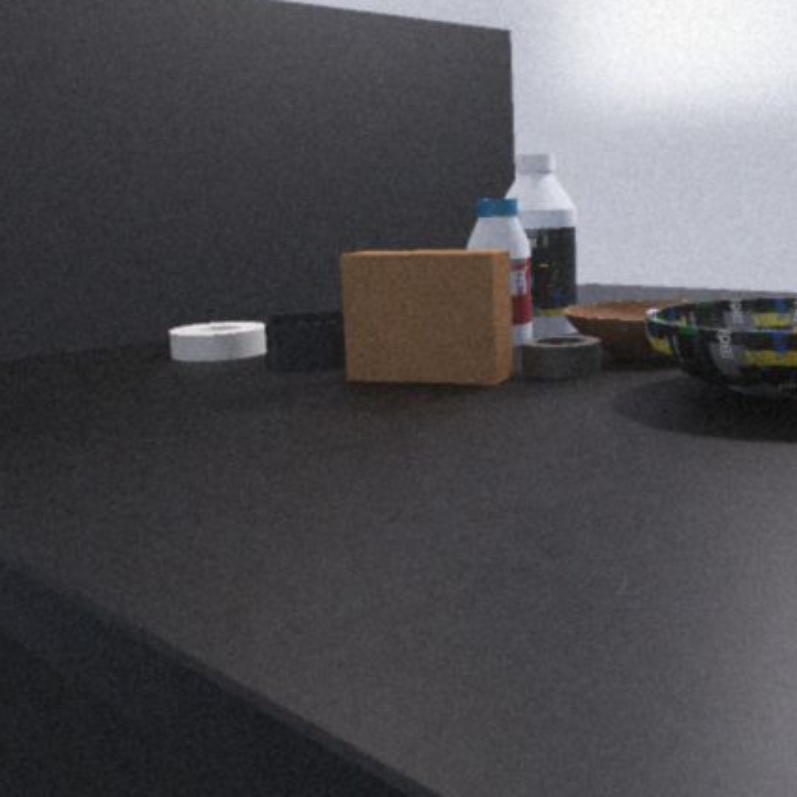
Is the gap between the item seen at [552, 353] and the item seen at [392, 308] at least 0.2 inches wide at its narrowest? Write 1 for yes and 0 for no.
1
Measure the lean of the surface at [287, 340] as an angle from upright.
About 0°.
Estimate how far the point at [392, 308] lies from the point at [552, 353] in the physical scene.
About 3.9 inches.
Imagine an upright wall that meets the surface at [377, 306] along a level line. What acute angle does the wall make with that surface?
About 0°.
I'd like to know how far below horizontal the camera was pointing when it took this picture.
About 11°.
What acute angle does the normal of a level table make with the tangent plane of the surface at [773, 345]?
About 8°.
